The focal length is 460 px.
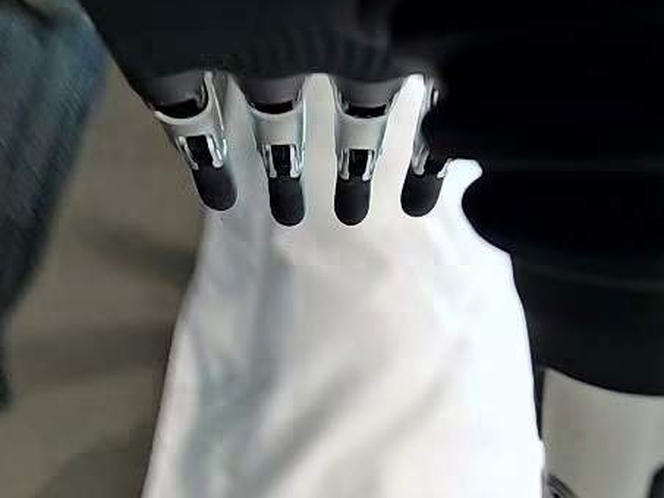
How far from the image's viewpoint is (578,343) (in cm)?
6.1

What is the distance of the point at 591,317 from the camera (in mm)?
58

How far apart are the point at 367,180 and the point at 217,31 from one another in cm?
11.3

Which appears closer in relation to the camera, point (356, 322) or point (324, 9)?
point (324, 9)

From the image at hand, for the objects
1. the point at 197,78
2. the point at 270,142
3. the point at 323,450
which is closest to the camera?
the point at 197,78

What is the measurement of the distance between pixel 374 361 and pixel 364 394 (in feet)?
0.07

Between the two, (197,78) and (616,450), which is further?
(197,78)

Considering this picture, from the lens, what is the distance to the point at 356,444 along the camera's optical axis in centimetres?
23.6

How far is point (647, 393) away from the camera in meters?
0.06

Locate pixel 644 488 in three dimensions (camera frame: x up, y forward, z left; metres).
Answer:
(-0.036, 0.064, -0.047)

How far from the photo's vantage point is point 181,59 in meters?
0.08

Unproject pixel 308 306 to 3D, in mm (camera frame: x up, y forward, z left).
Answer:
(-35, 275, 14)

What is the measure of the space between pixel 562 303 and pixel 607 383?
0.01 m

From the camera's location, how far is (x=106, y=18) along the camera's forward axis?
3.06 inches

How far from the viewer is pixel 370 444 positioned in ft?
0.78

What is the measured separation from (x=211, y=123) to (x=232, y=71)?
0.06 meters

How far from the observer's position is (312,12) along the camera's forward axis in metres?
0.07
